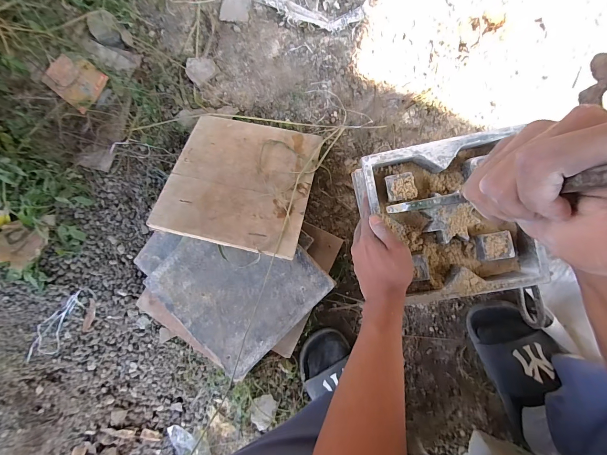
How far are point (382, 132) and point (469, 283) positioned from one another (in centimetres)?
30.9

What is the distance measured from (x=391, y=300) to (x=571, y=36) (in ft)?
1.94

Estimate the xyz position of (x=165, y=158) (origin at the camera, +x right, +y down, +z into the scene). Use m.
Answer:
(-0.281, -0.142, 0.590)

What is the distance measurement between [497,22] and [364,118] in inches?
10.58

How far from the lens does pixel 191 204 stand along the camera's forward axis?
0.48 metres

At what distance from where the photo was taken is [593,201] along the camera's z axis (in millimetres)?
145

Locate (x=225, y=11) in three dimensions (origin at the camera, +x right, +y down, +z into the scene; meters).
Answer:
(-0.155, -0.427, 0.570)

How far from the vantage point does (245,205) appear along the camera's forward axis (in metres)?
0.48

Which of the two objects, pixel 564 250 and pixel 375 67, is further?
pixel 375 67

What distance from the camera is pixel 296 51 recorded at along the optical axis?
1.870 ft

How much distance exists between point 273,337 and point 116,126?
1.667 ft

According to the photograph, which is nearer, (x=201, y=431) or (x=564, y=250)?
(x=564, y=250)

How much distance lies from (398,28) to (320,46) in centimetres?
14.9

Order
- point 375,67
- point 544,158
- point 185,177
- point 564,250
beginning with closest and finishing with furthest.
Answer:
point 544,158, point 564,250, point 185,177, point 375,67

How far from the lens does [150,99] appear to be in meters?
0.56

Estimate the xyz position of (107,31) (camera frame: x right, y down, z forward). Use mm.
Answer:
(-378, -378, 557)

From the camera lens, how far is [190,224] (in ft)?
1.52

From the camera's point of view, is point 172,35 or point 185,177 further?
point 172,35

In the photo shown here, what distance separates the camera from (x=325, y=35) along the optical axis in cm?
56.2

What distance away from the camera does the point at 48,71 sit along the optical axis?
56.4 cm

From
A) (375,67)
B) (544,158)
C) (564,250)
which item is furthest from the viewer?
(375,67)

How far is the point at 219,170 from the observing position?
511 mm

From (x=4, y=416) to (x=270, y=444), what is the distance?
2.056 feet
